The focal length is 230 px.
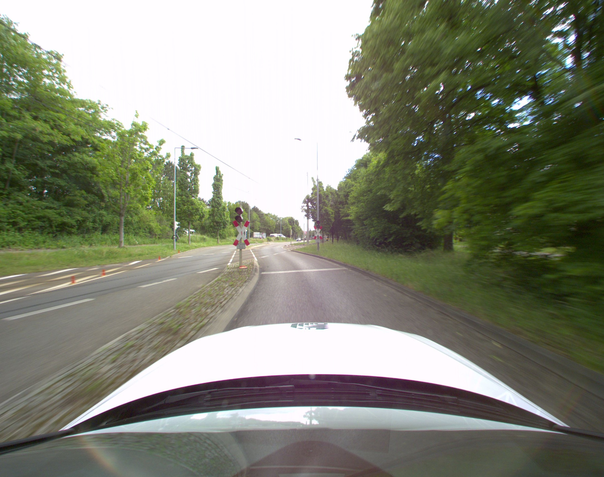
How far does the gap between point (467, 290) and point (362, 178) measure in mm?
5007

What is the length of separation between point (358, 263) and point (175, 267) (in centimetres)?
959

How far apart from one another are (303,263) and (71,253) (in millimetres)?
13651

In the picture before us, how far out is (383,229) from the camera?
622 inches

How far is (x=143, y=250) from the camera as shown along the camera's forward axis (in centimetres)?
1831

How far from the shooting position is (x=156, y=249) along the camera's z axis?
63.8 feet

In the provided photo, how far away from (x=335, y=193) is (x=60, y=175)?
31.8 meters

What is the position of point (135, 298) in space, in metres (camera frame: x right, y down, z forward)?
(-4.62, 1.62, 6.11)

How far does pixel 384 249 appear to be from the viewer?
697 inches

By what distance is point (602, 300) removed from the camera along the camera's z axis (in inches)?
107

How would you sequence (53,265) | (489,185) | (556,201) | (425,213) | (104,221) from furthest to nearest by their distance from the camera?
(104,221)
(53,265)
(425,213)
(489,185)
(556,201)

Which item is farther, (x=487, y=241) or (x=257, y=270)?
(x=257, y=270)

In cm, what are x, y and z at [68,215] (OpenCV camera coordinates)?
(-1848, -166, 1759)

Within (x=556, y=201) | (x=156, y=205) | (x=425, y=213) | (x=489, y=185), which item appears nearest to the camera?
(x=556, y=201)

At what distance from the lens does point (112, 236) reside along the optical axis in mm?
21664

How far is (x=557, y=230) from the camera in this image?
389 cm

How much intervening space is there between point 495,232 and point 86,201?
1029 inches

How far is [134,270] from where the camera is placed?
11.3 metres

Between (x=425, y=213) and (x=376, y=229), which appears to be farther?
(x=376, y=229)

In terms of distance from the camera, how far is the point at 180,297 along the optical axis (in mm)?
6037

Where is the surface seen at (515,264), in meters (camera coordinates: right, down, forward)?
(5.05, 0.64, 5.47)

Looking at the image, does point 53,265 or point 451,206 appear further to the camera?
point 53,265

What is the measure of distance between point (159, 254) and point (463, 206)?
788 inches
